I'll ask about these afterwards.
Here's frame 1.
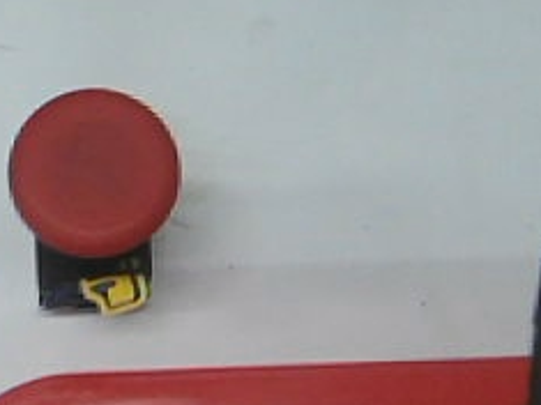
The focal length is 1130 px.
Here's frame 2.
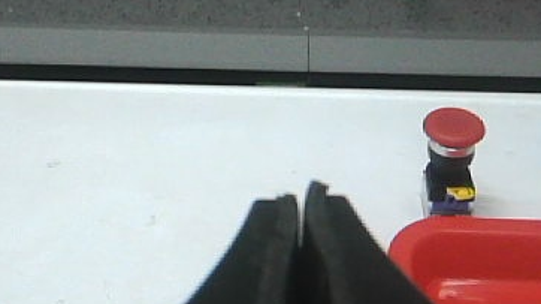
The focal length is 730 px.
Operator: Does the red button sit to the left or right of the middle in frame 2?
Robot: Right
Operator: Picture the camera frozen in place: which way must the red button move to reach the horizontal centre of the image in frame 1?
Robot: Right
